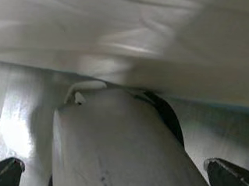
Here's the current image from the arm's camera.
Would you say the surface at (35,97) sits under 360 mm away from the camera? no
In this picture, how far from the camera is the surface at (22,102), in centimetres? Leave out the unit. 48.7
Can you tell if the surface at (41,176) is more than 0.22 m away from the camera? yes
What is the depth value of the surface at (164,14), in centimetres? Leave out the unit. 17.1
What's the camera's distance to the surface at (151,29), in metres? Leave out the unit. 0.192
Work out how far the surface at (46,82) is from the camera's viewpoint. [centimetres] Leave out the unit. 49.4
